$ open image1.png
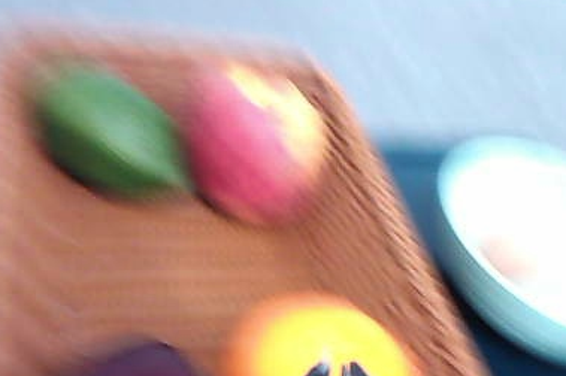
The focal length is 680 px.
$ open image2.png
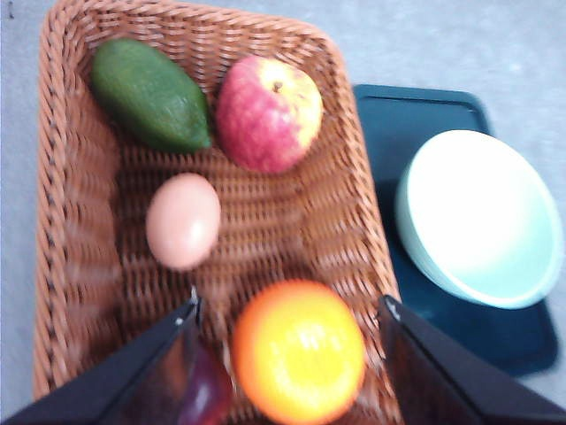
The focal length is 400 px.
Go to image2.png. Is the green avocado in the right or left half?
left

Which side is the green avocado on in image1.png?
left

